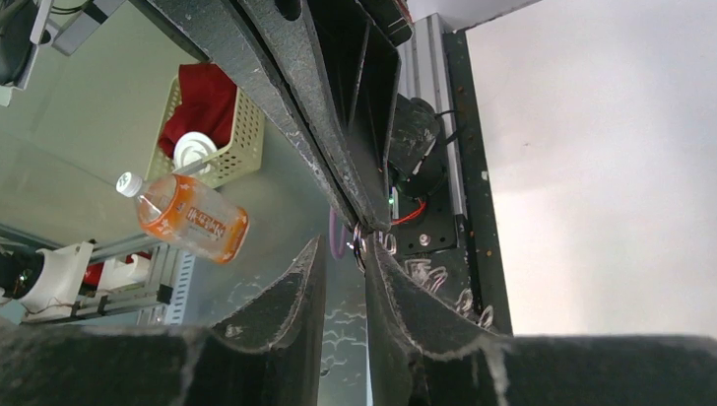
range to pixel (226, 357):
3.6 cm
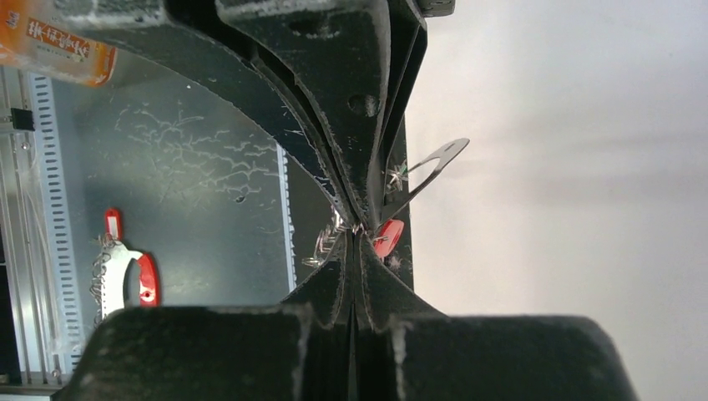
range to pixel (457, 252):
44.4 cm
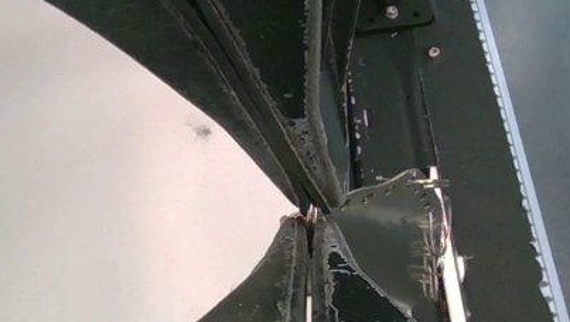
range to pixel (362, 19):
53.0 cm
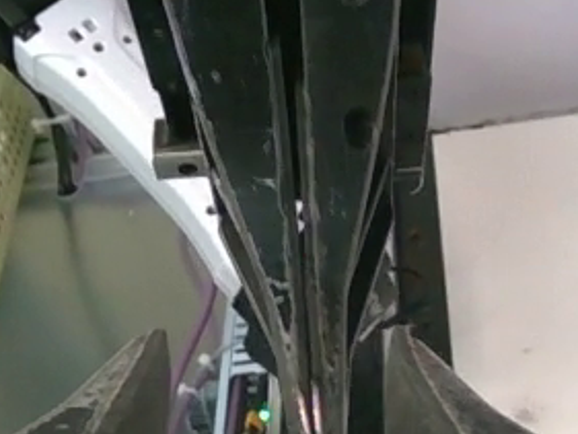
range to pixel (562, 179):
69.7 cm
